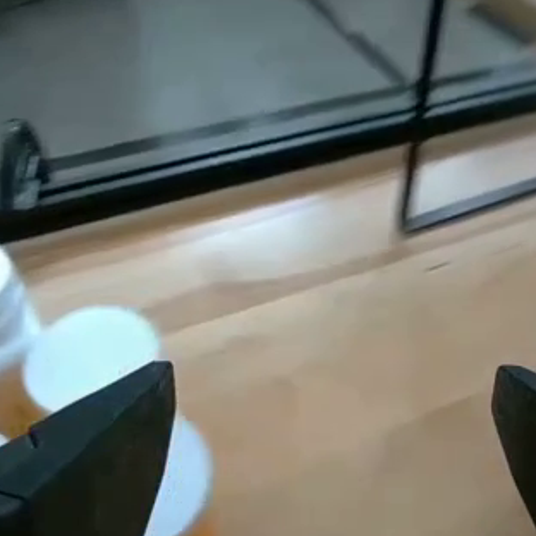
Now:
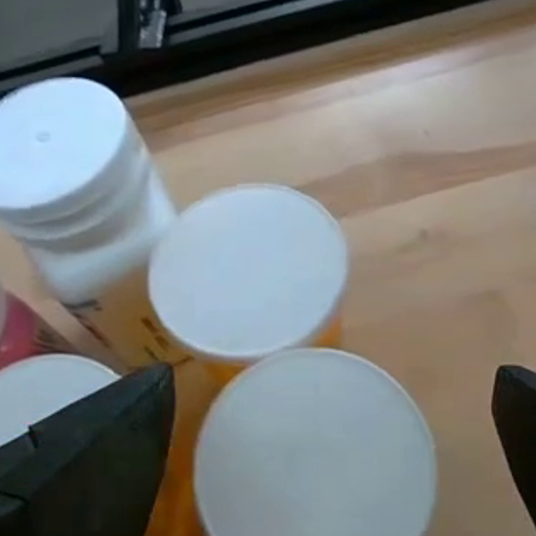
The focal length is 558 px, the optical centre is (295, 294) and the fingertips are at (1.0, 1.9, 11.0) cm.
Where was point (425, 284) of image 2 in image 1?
[235, 374]
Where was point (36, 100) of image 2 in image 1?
out of view
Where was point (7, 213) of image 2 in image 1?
out of view
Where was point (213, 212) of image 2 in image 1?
[72, 325]
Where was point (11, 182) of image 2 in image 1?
out of view
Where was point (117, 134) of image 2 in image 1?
[5, 274]
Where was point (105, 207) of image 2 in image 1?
out of view
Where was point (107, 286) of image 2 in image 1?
out of view
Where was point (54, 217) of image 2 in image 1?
out of view
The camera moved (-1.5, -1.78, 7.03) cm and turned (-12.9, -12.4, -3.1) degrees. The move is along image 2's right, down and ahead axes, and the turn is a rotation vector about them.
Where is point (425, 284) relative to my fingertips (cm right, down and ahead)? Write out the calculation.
Same point in image 1: (235, 374)
Lens distortion: small
With the camera's turn undone = (235, 374) rotated by (12.9, 12.4, 3.1) degrees = (356, 247)
Parallax in x = 356 - 425 = -69 px
Pixels from centre = 356 - 295 = 61 px
Depth = (focal length * move right - pixels from centre * move ahead) / parallax = (558 * (-1.5) - 61 * 7.03) / (-69) = (-837 - 428.83) / (-69) = -1265.83 / (-69) = 18.3 cm
Right of the camera = (x - centre x) * depth / focal length = (425 - 295) * 18.3 / 558 = 4.3 cm
Down from the camera = (y - centre y) * depth / focal length = (284 - 294) * 18.3 / 558 = -0.3 cm
From the fingertips = (right, down, depth) - fingertips = (4.3, -0.3, 18.3) - (1.0, 1.9, 11.0) = (3.3, -2.2, 7.3) cm
Between the fingers? no
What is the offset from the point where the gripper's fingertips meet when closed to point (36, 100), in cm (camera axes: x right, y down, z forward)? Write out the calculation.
Same point in image 1: out of view, so can't triangulate
Estimated depth ≈ 12.7 cm
Right of the camera = (x - centre x) * depth / focal length = (36 - 295) * 12.7 / 558 = -5.9 cm
Down from the camera = (y - centre y) * depth / focal length = (100 - 294) * 12.7 / 558 = -4.4 cm
From the fingertips = (right, down, depth) - fingertips = (-5.9, -4.4, 12.7) - (1.0, 1.9, 11.0) = (-6.9, -6.3, 1.7) cm
Between the fingers? no
